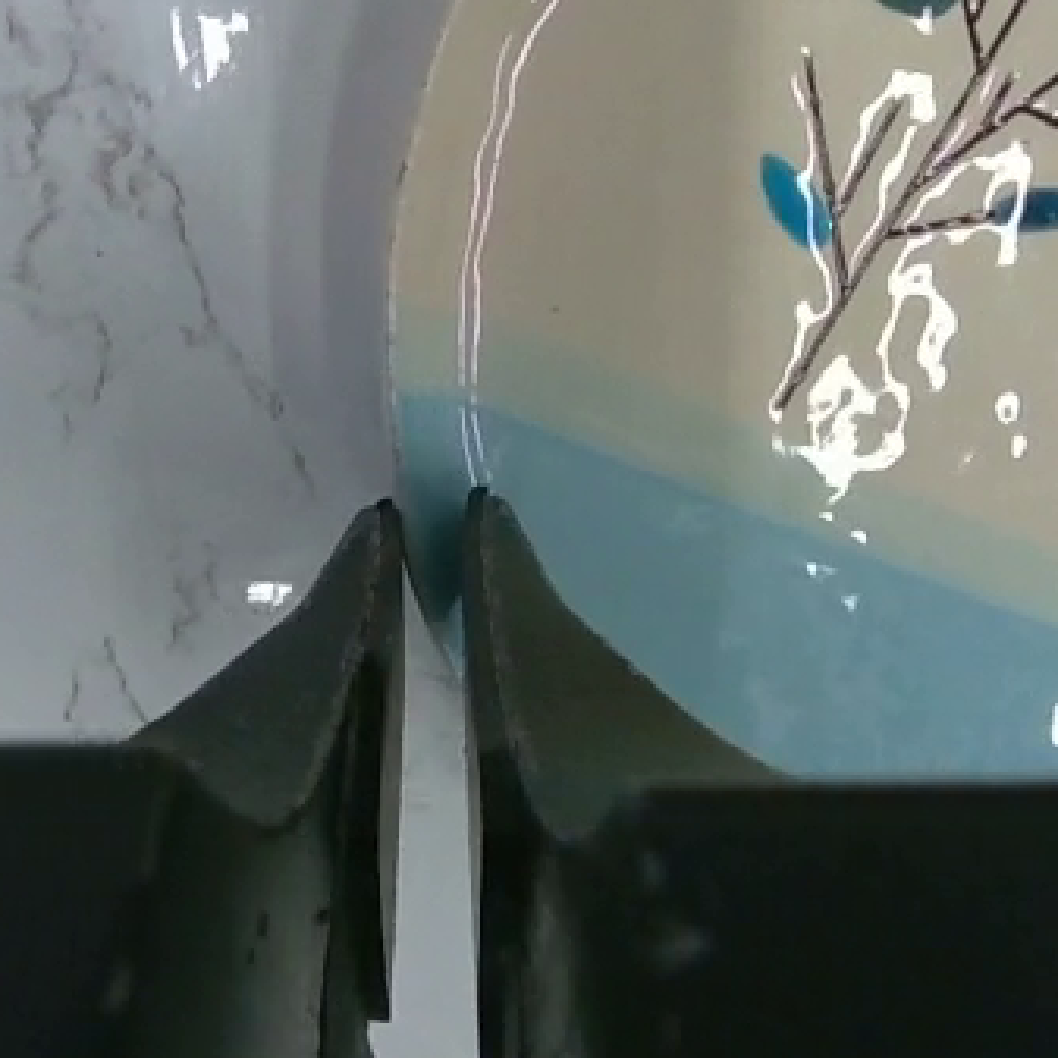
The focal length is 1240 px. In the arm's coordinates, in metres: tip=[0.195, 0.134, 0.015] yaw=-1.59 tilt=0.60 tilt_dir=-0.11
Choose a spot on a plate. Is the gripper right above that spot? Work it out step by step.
Plate: at (915, 230)
Where the gripper would land: (431, 509)
Gap right in the image ~ 0.057 m
Gap up in the image ~ 0.035 m
Image right, in the arm's axes = (cos(yaw), sin(yaw)) = (cos(-1.59), sin(-1.59)) = (-0.019, -1.000)
Image up, in the arm's axes = (-sin(yaw), cos(yaw)) = (1.000, -0.019)
Move = gap right * image right + gap up * image up = 0.057 * (-0.019, -1.000) + 0.035 * (1.000, -0.019) = (0.034, -0.058) m
Target = tip + move = (0.195, 0.134) + (0.034, -0.058) = (0.229, 0.076) m
Distance to move = sqrt(0.034**2 + (-0.058)**2) = 0.067 m
Lined up (within 0.02 m)? 0.067 >= 0.02, so no
